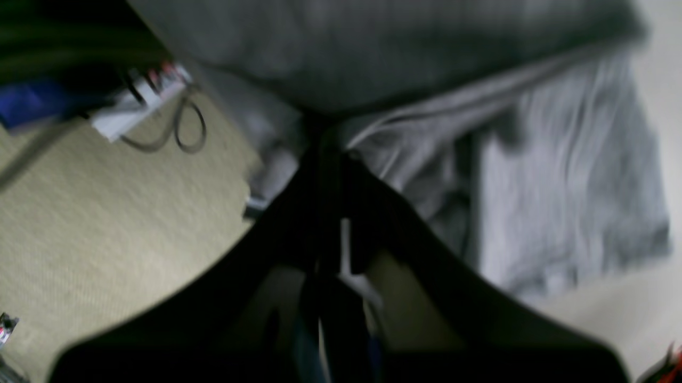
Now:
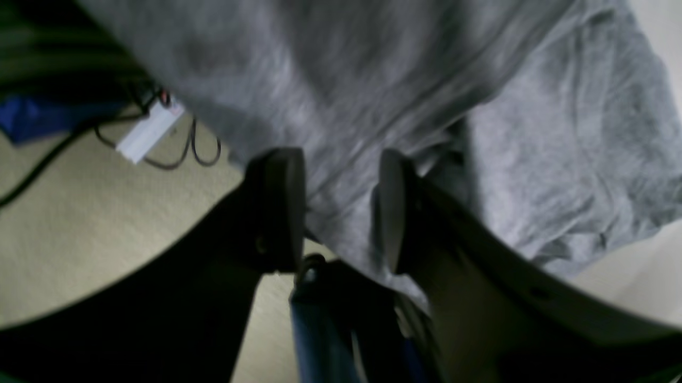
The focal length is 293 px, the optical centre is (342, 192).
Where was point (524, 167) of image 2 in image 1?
[521, 216]
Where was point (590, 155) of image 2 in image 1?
[575, 207]
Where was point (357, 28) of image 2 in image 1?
[391, 76]
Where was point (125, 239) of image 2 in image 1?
[91, 218]
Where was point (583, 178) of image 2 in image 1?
[568, 229]
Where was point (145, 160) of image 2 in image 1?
[122, 139]
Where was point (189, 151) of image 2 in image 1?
[172, 135]
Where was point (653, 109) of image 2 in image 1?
[634, 173]
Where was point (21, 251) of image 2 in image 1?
out of view
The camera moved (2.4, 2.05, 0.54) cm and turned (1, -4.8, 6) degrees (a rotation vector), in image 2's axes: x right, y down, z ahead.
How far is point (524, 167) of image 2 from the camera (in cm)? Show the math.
Match in image 1: (521, 216)
Lens distortion: small
Without the rotation = (521, 216) rotated by (-1, 4.8, -6) degrees = (559, 201)
Disparity in x = 559 - 524 = 35 px
Pixels from centre = 559 - 342 = 217 px
Depth = (focal length * move right - pixels from centre * move ahead) / disparity = (293 * 2.4 - 217 * 0.54) / 35 = (703.2 - 117.18) / 35 = 586.02 / 35 = 16.7 cm
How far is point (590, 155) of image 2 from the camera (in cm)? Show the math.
Match in image 1: (575, 207)
Lens distortion: small
Without the rotation = (575, 207) rotated by (-1, 4.8, -6) degrees = (619, 186)
Disparity in y = 186 - 155 = 31 px
Pixels from centre = 186 - 192 = -6 px
Depth = (focal length * move down - pixels from centre * move ahead) / disparity = (293 * 2.05 - (-6) * 0.54) / 31 = (600.65 - (-3.24)) / 31 = 603.89 / 31 = 19.5 cm
